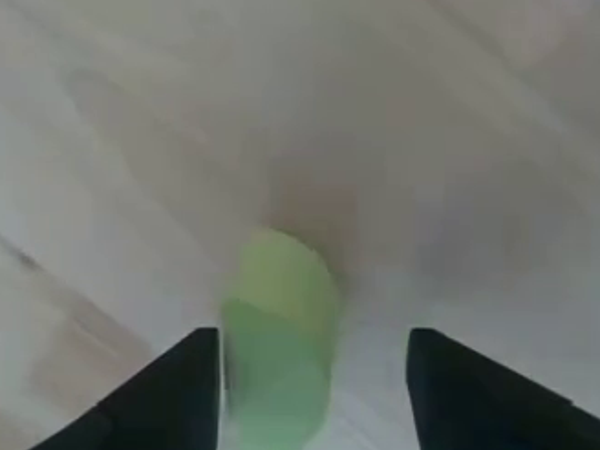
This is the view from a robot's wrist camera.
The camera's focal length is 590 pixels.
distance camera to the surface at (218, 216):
12.0 centimeters
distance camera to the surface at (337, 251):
11.7 centimeters
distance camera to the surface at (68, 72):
11.6 centimeters
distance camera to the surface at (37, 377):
14.8 centimeters
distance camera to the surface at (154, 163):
11.9 centimeters
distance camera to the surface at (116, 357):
14.0 centimeters
